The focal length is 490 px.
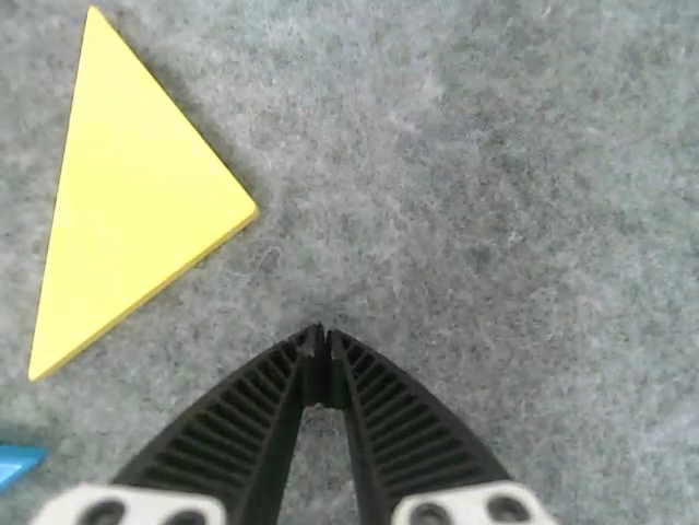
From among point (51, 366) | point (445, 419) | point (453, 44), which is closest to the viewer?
point (445, 419)

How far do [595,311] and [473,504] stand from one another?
9.0cm

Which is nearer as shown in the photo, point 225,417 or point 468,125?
point 225,417

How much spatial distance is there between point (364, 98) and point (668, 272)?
101 mm

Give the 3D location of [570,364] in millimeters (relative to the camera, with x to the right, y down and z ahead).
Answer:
(63, 30, 139)

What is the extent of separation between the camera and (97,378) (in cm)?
12.7

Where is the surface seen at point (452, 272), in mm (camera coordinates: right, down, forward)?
(30, 5, 138)

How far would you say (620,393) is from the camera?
14.0 centimetres

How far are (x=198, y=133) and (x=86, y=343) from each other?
60 mm

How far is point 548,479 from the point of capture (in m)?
0.136

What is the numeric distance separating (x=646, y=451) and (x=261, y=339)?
0.112 metres

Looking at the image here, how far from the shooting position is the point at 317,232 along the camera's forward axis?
0.135 m

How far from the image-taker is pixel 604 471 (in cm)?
13.8

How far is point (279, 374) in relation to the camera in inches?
4.27

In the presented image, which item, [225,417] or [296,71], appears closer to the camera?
[225,417]

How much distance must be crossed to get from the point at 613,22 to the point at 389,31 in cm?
6.8

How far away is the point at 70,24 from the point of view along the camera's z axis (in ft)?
0.440

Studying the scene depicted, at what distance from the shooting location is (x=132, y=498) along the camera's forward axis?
0.070 m

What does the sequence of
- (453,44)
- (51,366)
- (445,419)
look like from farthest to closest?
1. (453,44)
2. (51,366)
3. (445,419)

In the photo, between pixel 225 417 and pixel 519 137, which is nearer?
pixel 225 417

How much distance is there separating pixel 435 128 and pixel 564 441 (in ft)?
0.309

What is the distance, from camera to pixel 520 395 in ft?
0.451

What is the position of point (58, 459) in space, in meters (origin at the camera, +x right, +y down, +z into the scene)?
(-0.072, 0.051, 0.125)
